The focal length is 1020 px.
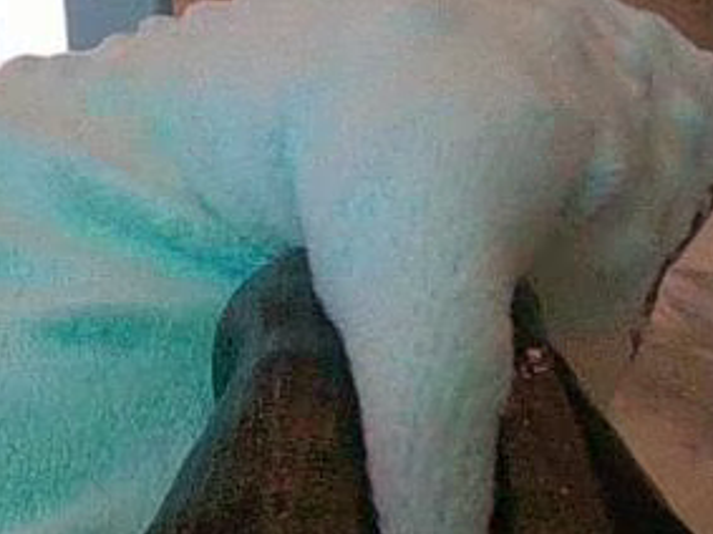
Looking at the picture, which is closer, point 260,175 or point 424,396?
point 424,396

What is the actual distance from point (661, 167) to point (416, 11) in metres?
0.043

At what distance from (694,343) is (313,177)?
0.814m

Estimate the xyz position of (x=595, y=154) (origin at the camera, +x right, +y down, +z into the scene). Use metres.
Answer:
(0.025, -0.012, 0.107)

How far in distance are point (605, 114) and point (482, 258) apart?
48mm

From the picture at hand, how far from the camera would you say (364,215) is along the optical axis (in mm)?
77

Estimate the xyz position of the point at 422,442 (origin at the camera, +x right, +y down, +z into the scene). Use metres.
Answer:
(0.004, 0.011, 0.067)

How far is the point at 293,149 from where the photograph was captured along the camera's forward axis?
0.317ft

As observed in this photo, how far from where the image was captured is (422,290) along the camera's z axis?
7.1cm

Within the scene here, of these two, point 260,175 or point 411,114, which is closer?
point 411,114

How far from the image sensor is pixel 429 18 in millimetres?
104

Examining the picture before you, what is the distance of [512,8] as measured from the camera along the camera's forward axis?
0.120m

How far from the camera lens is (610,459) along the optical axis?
0.068 m

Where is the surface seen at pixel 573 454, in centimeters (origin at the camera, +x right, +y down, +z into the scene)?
(1.4, 1.2, 6.8)

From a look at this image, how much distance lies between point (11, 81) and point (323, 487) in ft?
0.359

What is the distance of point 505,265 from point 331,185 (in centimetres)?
1.7

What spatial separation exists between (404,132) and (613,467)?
30mm

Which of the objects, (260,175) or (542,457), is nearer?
(542,457)

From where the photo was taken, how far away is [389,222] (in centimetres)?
7.5

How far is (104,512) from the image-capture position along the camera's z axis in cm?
9.2

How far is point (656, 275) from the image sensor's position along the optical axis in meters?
0.139
